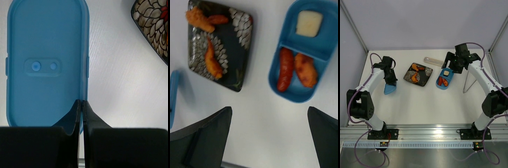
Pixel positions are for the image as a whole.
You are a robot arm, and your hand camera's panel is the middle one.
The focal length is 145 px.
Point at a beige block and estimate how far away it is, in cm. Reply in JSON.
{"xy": [309, 23], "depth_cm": 25.6}
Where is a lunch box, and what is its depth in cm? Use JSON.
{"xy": [275, 79], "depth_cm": 31.8}
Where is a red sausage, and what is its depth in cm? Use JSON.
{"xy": [285, 69], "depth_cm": 29.6}
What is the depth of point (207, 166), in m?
0.093
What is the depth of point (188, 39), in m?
0.392
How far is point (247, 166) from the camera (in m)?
0.495
